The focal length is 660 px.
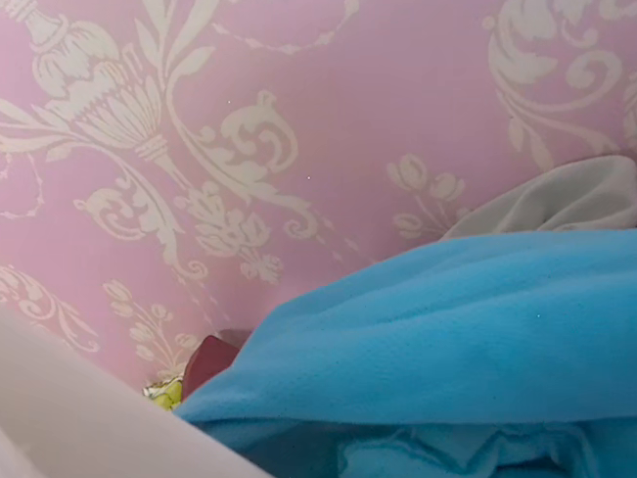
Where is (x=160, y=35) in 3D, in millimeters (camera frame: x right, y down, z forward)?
(-86, -100, 360)

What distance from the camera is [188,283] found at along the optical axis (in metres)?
0.50

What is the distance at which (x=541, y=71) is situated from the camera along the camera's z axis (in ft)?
1.13

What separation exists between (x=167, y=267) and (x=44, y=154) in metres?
0.12

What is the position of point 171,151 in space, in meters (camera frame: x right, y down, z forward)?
(-0.093, -0.050, 0.412)

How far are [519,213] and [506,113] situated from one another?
50 mm

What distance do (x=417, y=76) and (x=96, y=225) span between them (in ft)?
0.82

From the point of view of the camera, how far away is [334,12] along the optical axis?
0.34 m

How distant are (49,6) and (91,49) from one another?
0.095 feet

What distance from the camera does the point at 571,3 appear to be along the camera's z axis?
0.32 m

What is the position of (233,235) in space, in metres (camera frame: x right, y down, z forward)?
(-0.061, -0.001, 0.454)

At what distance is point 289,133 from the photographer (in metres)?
0.39

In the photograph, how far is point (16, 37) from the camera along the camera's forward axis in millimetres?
374

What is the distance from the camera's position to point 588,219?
35.1 centimetres

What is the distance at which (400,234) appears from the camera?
0.43 m

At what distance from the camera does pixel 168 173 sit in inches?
16.79

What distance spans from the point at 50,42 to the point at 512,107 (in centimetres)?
25.2
